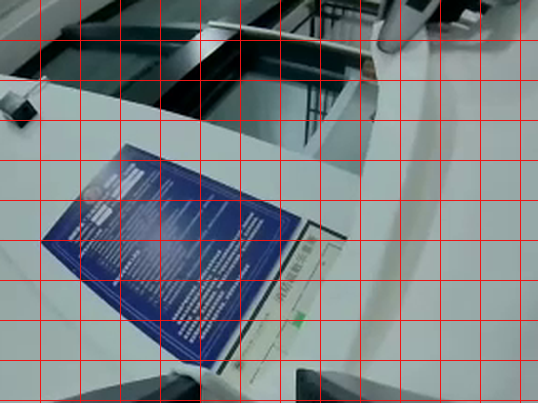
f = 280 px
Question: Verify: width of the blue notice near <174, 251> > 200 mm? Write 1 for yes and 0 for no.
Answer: 1

